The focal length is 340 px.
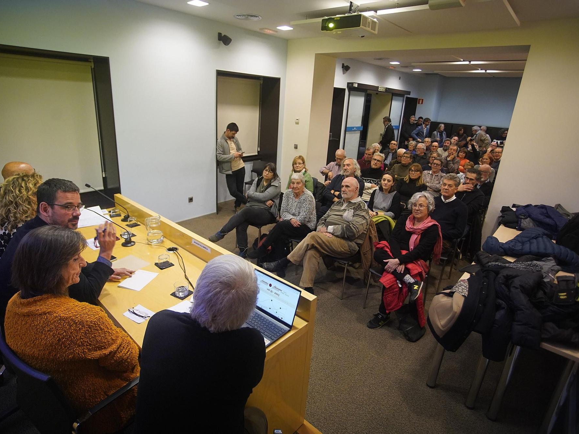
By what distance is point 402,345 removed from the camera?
2.70 meters

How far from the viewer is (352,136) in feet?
29.3

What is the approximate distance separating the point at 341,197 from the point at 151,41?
2973 mm

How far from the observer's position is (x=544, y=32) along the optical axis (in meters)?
3.61

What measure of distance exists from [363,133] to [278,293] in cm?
871

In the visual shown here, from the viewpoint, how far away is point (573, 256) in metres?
2.68

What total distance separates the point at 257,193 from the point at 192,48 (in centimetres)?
222

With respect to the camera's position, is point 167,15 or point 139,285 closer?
point 139,285

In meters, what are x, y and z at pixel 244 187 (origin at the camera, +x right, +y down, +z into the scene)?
(-0.77, -0.51, 5.72)

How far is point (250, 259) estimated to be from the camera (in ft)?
12.5

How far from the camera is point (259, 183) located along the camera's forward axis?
13.4 feet

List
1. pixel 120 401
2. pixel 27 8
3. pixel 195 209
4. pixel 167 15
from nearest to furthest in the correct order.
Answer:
pixel 120 401, pixel 27 8, pixel 167 15, pixel 195 209

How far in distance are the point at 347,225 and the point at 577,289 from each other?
1.62 metres

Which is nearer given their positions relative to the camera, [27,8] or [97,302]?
[97,302]

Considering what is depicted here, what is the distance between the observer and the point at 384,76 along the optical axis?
912 cm

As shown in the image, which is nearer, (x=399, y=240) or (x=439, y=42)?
(x=399, y=240)

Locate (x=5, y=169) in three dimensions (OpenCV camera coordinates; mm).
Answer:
(-2274, -378, 2625)

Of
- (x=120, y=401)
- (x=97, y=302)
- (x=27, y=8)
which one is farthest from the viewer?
(x=27, y=8)

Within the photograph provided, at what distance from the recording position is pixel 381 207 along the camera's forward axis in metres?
3.88

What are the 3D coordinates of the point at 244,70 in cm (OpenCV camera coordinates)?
(-69, -223, 513)

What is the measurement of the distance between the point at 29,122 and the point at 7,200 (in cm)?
195

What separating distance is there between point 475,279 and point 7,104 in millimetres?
4391

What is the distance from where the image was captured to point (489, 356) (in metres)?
1.95
